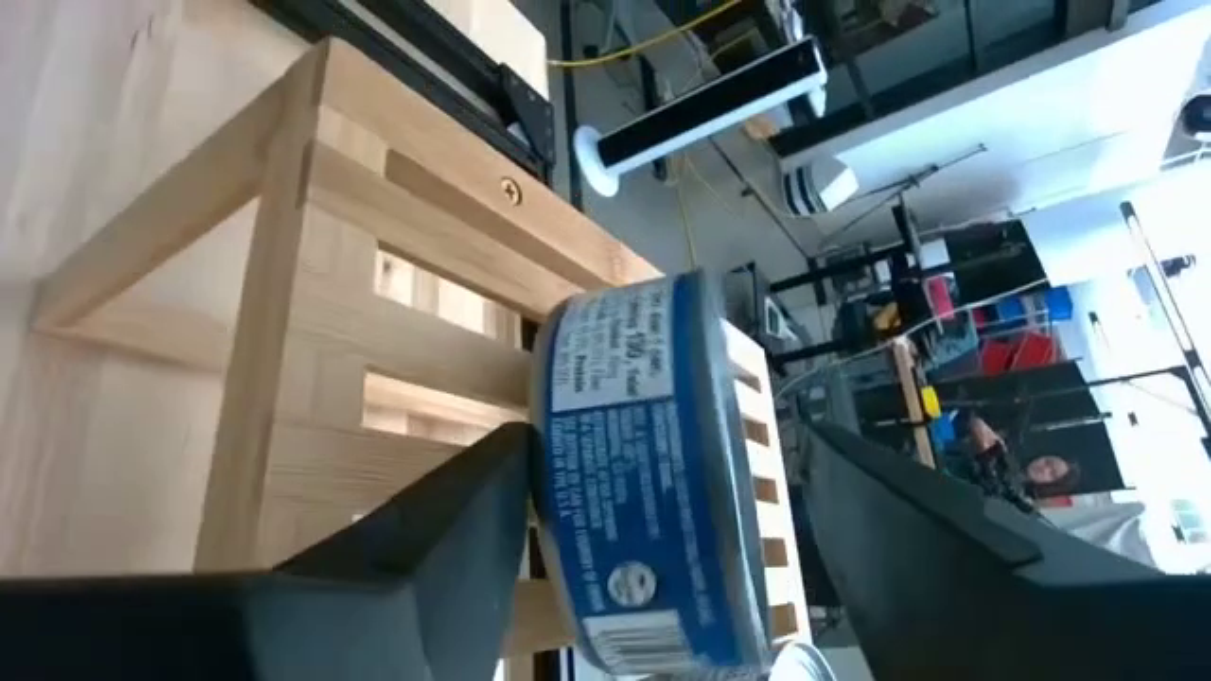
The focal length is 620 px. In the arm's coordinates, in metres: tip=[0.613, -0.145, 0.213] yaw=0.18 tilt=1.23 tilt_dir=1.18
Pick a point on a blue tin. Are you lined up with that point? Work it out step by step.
Blue tin: at (634, 471)
Where the gripper would land, going straight down: (130, 574)
Gap right in the picture ≈ -0.013 m, ignoring height (the point only appears right of the landing spot because of the viewpoint)
Gap up in the picture ≈ -0.009 m, ignoring height (the point only appears above the landing spot because of the viewpoint)
Picture right, in the arm's axes = (cos(yaw), sin(yaw)) = (cos(0.18), sin(0.18)) = (0.984, 0.179)
Picture up, in the arm's axes = (-sin(yaw), cos(yaw)) = (-0.179, 0.984)
Move = gap right * picture right + gap up * picture up = -0.013 * (0.984, 0.179) + (-0.009) * (-0.179, 0.984) = (-0.011, -0.011) m
Target = tip + move = (0.613, -0.145) + (-0.011, -0.011) = (0.602, -0.156) m
Length of the move = sqrt((-0.011)^2 + (-0.011)^2) = 0.016 m
Lined up (within 0.02 m)? 0.016 < 0.02, so yes
